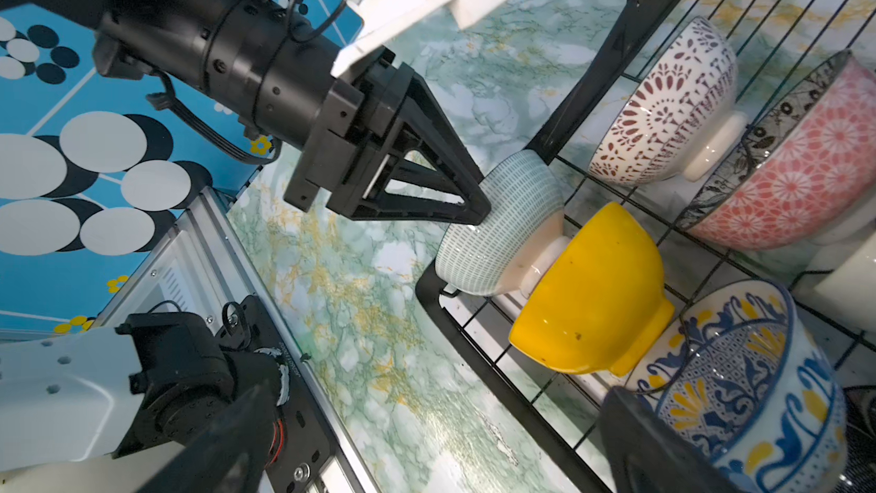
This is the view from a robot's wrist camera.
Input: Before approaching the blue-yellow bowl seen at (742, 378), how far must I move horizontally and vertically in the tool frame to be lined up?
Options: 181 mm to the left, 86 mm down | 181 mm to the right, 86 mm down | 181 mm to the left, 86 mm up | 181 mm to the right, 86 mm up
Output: 181 mm to the right, 86 mm down
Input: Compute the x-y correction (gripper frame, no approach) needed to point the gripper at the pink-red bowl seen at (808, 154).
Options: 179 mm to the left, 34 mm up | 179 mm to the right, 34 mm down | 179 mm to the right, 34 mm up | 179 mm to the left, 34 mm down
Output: 179 mm to the right, 34 mm up
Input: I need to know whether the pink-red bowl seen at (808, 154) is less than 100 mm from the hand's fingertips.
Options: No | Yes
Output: No
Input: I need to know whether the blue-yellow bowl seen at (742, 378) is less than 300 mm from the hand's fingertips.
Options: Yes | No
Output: Yes
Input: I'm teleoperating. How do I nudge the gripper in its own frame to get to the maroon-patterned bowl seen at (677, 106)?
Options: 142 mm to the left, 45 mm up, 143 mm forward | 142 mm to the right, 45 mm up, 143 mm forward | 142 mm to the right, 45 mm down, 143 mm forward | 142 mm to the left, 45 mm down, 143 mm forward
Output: 142 mm to the right, 45 mm up, 143 mm forward
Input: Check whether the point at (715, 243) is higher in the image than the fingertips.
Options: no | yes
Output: yes
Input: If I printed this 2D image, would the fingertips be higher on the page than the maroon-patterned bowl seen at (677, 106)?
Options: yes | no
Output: no
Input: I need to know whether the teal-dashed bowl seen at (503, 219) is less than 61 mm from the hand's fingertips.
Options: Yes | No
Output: No
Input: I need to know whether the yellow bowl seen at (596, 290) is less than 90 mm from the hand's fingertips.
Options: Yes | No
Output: No
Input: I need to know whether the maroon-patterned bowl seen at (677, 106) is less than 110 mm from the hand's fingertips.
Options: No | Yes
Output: No
